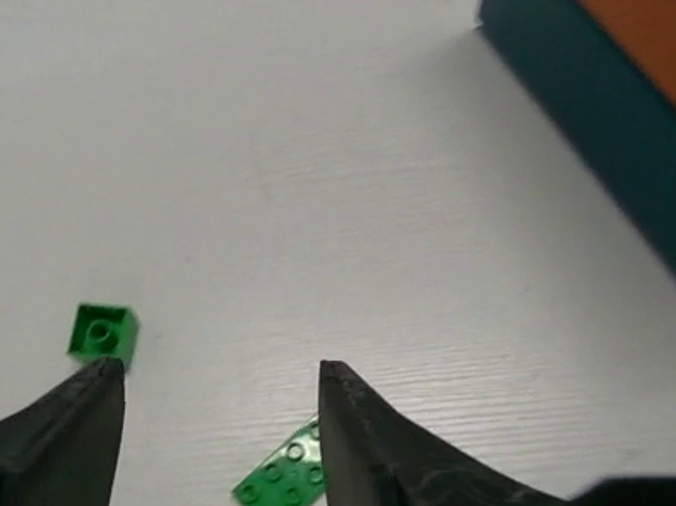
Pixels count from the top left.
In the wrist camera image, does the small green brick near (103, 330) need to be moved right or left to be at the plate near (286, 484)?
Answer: right
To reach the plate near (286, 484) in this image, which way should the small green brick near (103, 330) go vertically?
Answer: down
